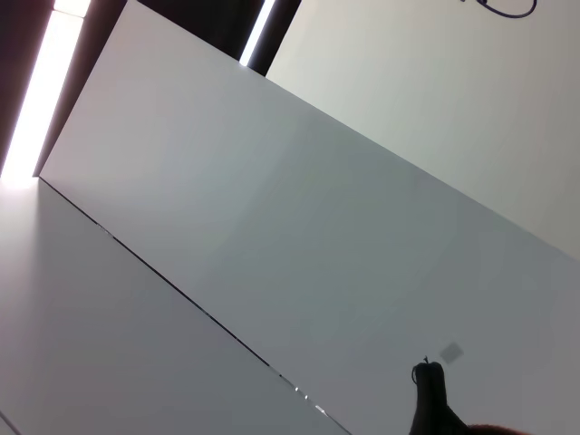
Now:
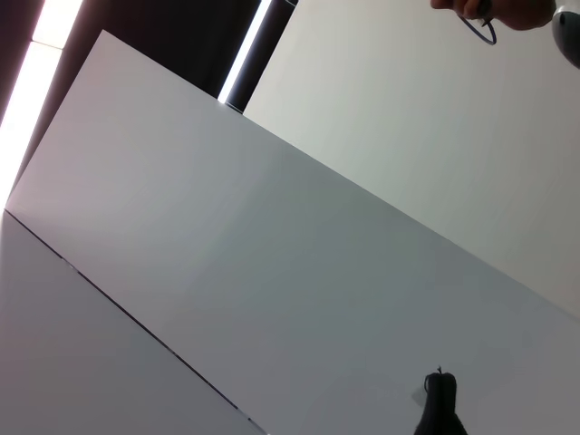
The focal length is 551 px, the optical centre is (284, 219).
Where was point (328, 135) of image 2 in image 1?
[352, 99]
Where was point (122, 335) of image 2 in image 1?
[158, 297]
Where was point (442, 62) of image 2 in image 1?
[469, 21]
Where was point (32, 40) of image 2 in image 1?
[53, 9]
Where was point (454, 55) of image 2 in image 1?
[481, 13]
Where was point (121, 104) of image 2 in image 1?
[149, 72]
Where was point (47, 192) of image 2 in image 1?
[80, 160]
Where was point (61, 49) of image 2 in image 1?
[82, 17]
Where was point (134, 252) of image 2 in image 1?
[166, 217]
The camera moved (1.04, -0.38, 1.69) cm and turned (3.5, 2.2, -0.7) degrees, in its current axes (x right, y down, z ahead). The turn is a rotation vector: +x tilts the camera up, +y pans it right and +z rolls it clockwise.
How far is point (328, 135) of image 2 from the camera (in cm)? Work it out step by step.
Same point in image 1: (352, 99)
Lens distortion: small
Without the rotation = (352, 99) rotated by (-3.5, -2.2, 0.7) degrees = (331, 135)
Disparity in x = 331 - 328 = 3 px, too small to triangulate
Estimated depth: about 172.0 cm
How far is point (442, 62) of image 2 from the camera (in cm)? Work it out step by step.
Same point in image 1: (469, 21)
Lens distortion: small
Without the rotation = (469, 21) rotated by (-3.5, -2.2, 0.7) degrees = (445, 62)
Disparity in x = 445 - 442 = 3 px, too small to triangulate
Estimated depth: about 160.8 cm
